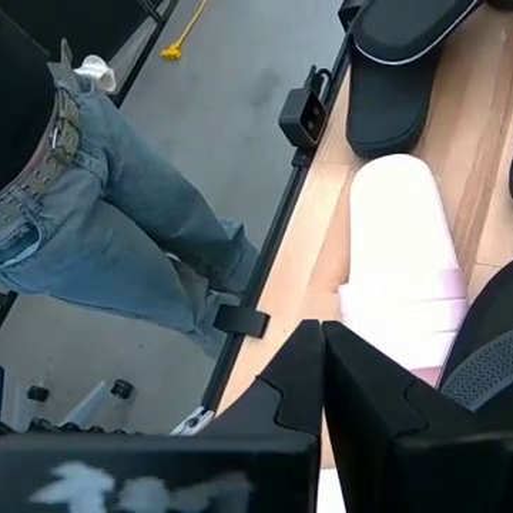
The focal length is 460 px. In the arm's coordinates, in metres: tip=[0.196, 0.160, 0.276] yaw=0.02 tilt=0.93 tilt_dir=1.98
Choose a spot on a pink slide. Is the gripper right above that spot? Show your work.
Pink slide: at (403, 304)
Where the gripper would land: (465, 442)
Gap right in the image ≈ -0.021 m
Gap up in the image ≈ 0.093 m
Image right, in the arm's axes = (cos(yaw), sin(yaw)) = (cos(0.02), sin(0.02)) = (1.000, 0.020)
Image up, in the arm's axes = (-sin(yaw), cos(yaw)) = (-0.020, 1.000)
Move = gap right × image right + gap up × image up = -0.021 × (1.000, 0.020) + 0.093 × (-0.020, 1.000) = (-0.023, 0.093) m
Target = tip + move = (0.196, 0.160) + (-0.023, 0.093) = (0.173, 0.253) m
Length of the move = √((-0.023)² + 0.093²) = 0.096 m
Lined up (within 0.02 m)? 0.096 ≥ 0.02, so no
